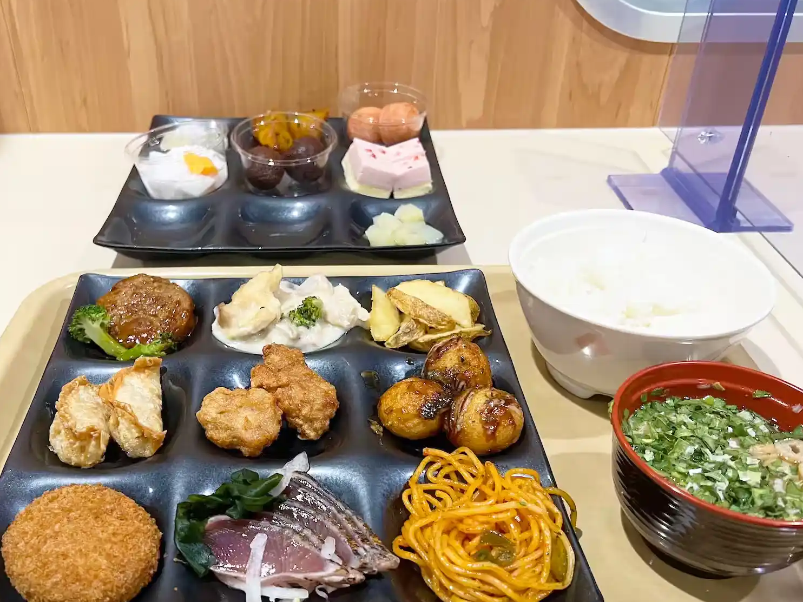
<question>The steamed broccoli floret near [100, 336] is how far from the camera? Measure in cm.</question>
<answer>The steamed broccoli floret near [100, 336] sits about 57.8 cm away.</answer>
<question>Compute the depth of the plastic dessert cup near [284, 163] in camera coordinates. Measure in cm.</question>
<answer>About 74.8 cm.</answer>
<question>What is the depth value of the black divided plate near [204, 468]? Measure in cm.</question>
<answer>It's 50.6 cm away.</answer>
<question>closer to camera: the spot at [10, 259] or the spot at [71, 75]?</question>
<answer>The spot at [10, 259].</answer>
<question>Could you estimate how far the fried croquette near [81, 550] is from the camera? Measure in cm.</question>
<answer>The fried croquette near [81, 550] sits about 44.5 cm away.</answer>
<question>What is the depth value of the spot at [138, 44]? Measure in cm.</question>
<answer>The camera is 83.5 cm from the spot at [138, 44].</answer>
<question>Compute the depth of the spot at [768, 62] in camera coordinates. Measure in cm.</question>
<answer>The camera is 68.7 cm from the spot at [768, 62].</answer>
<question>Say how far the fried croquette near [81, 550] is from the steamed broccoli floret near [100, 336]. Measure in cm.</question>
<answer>About 16.7 cm apart.</answer>
